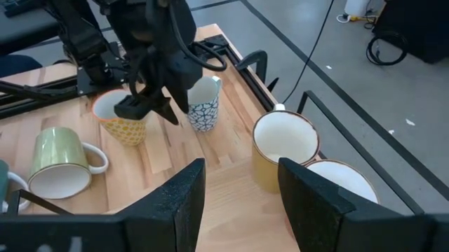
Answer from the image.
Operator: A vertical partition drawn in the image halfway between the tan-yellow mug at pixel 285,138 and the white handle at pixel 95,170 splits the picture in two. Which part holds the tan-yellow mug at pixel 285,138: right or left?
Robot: right
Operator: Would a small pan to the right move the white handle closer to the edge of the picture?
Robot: yes
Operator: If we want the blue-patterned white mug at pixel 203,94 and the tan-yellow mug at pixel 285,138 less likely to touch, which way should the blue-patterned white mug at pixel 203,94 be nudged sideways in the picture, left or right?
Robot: left
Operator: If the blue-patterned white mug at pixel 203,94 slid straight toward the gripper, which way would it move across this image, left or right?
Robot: right
